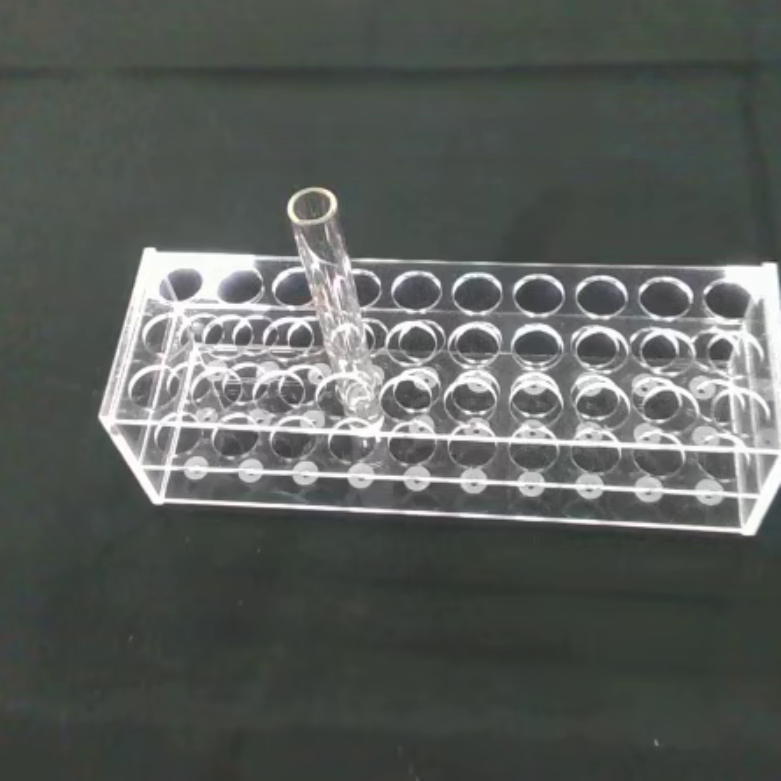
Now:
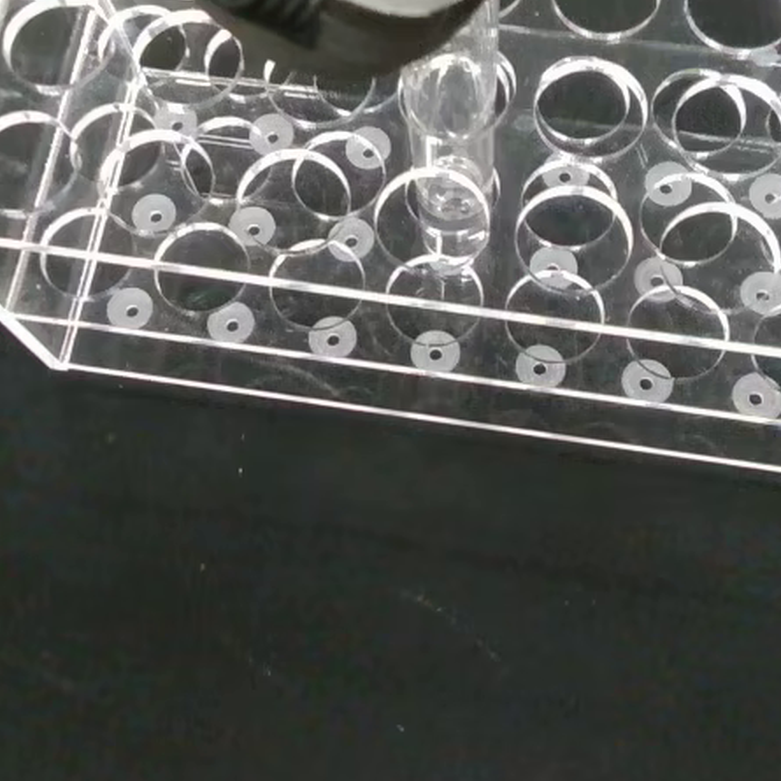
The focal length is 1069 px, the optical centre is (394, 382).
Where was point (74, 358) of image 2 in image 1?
[167, 494]
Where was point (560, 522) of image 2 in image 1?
[433, 560]
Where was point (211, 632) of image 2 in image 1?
[248, 633]
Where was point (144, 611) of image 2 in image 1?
[211, 625]
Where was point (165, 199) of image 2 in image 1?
[212, 410]
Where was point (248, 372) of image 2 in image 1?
[260, 493]
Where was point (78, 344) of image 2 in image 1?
[169, 484]
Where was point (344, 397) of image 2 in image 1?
[313, 502]
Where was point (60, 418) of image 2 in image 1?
[160, 529]
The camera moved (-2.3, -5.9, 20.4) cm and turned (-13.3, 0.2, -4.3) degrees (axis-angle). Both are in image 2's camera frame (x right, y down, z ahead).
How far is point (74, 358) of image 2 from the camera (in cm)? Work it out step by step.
Same point in image 1: (167, 494)
Lens distortion: small
With the camera's turn undone = (167, 494) rotated by (13.3, -0.2, 4.3) degrees = (164, 227)
Parallax in y = 227 − 358 = -131 px
Pixels from centre = 227 − 382 = -155 px
Depth = (focal length × move down − pixels from centre × move ahead) ÷ parallax = (1069 × (-5.9) − (-155) × 20.4) ÷ (-131) = (-6307.1 − (-3162)) ÷ (-131) = -3145.1 ÷ (-131) = 24.0 cm
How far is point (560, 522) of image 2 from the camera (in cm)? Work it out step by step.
Same point in image 1: (433, 560)
Lens distortion: small
With the camera's turn undone = (433, 560) rotated by (13.3, -0.2, 4.3) degrees = (425, 313)
Parallax in y = 313 − 522 = -209 px
Pixels from centre = 313 − 382 = -69 px
Depth = (focal length × move down − pixels from centre × move ahead) ÷ parallax = (1069 × (-5.9) − (-69) × 20.4) ÷ (-209) = (-6307.1 − (-1407.6)) ÷ (-209) = -4899.5 ÷ (-209) = 23.4 cm
